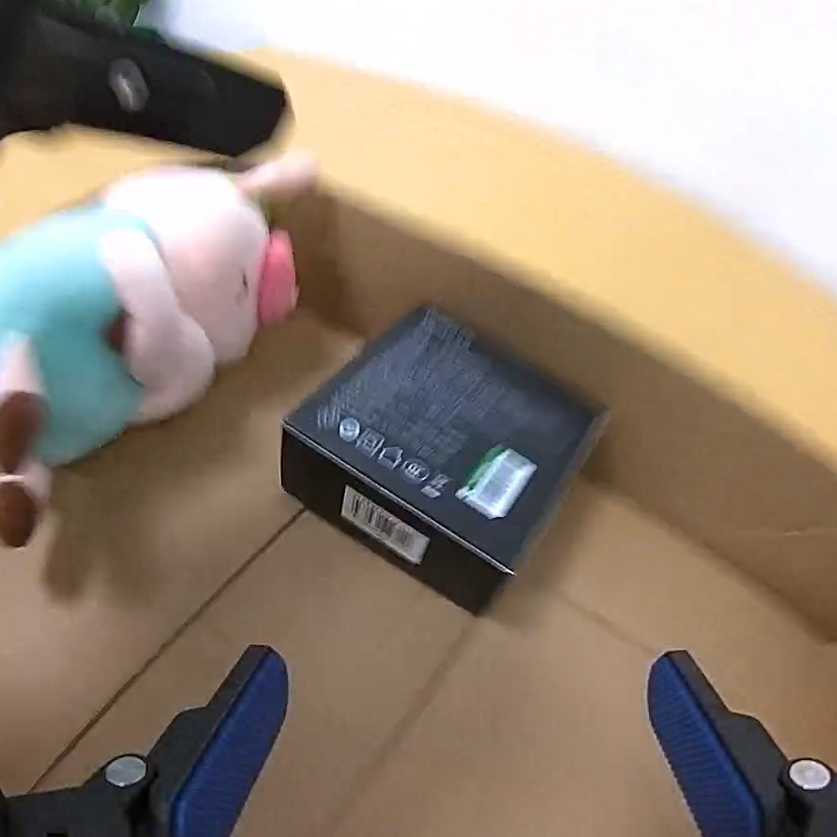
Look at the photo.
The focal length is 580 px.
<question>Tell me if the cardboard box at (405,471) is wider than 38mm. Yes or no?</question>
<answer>yes</answer>
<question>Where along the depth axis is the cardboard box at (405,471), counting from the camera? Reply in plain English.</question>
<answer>189mm.</answer>
